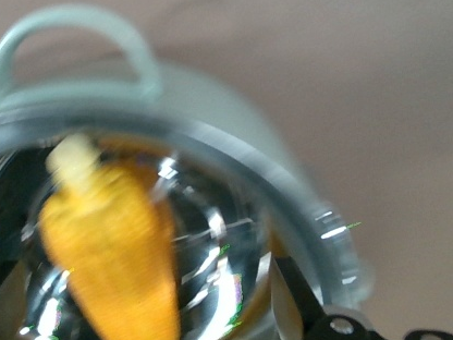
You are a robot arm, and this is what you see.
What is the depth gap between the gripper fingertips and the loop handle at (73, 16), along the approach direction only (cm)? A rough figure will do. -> 14 cm
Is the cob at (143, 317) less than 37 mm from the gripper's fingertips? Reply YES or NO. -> NO
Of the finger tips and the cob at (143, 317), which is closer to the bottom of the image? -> the cob at (143, 317)
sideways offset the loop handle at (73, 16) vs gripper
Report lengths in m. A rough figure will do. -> left: 0.06 m
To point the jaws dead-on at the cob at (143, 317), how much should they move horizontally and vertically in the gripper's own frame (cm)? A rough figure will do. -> left: 1 cm, down: 4 cm
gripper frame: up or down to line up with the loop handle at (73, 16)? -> up
